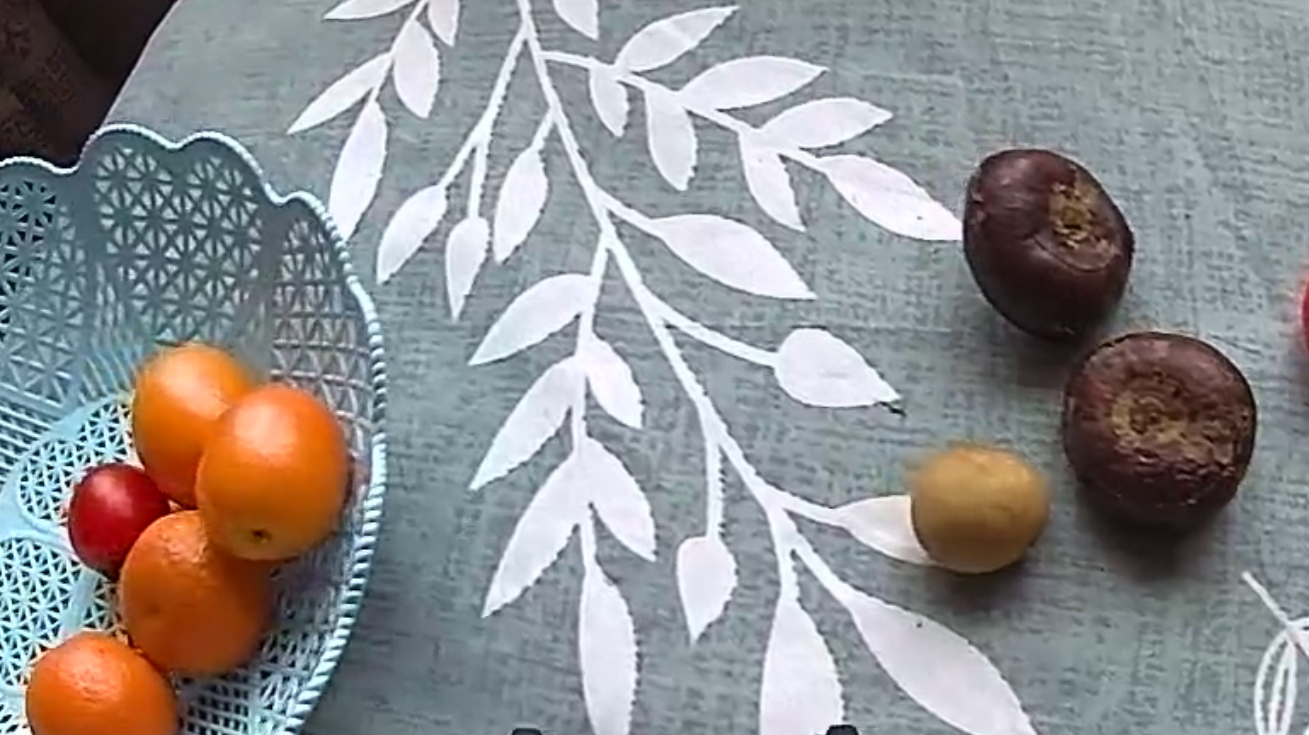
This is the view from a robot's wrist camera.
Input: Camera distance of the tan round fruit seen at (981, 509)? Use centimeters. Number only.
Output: 20
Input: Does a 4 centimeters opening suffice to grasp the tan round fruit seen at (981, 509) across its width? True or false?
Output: True
